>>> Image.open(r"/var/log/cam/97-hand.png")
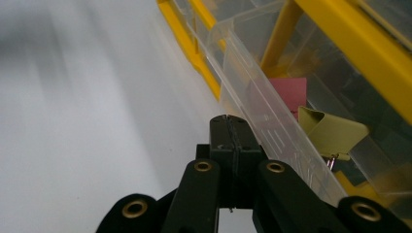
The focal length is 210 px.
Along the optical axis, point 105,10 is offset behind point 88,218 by 12.9 cm.
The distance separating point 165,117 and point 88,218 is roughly 15.3 cm.
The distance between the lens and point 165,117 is 29.8 cm.
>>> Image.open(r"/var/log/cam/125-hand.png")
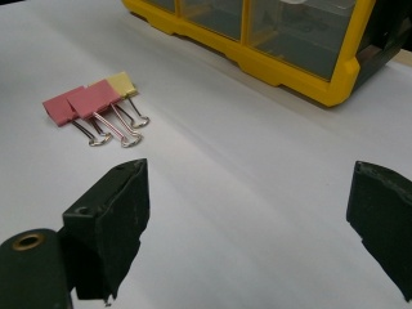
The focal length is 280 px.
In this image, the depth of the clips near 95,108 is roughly 27.0 cm.
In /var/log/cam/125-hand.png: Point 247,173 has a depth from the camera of 22.9 cm.
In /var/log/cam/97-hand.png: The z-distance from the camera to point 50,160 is 27.4 cm.
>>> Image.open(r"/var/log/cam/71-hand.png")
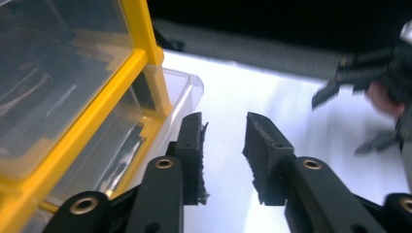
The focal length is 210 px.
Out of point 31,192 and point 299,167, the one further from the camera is point 31,192.
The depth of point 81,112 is 13.4 cm.
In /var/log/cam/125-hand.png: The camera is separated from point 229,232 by 19.4 cm.
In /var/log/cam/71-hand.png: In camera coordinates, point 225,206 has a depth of 30.3 cm.
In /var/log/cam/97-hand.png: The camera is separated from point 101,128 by 29.1 cm.
